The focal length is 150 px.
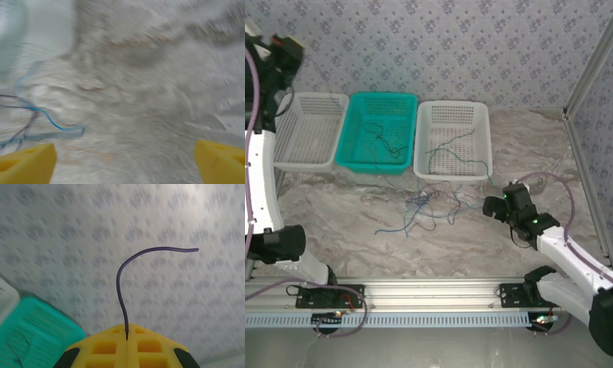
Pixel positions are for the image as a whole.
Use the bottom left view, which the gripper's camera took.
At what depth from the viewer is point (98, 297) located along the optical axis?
0.538 m

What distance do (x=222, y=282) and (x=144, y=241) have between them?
30.7 centimetres

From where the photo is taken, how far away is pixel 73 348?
0.063 m

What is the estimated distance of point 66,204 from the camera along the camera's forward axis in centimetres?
34.9

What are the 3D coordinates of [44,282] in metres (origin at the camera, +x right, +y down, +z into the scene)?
(-0.266, 0.020, 0.497)

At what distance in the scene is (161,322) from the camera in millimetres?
628

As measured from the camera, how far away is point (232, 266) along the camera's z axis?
1.492 ft

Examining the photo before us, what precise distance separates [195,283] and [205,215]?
22.3cm

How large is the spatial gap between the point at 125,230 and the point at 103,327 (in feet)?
1.466

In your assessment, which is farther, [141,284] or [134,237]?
[141,284]

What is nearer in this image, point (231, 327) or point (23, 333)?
point (23, 333)

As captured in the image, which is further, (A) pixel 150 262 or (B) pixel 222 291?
(B) pixel 222 291

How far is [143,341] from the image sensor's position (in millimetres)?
71

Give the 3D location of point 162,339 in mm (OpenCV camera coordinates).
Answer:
(18, 30, 71)

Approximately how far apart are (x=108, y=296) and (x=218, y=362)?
2.392 ft

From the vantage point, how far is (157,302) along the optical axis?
55.3 centimetres

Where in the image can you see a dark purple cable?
[119, 272]

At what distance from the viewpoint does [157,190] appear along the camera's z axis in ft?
1.087
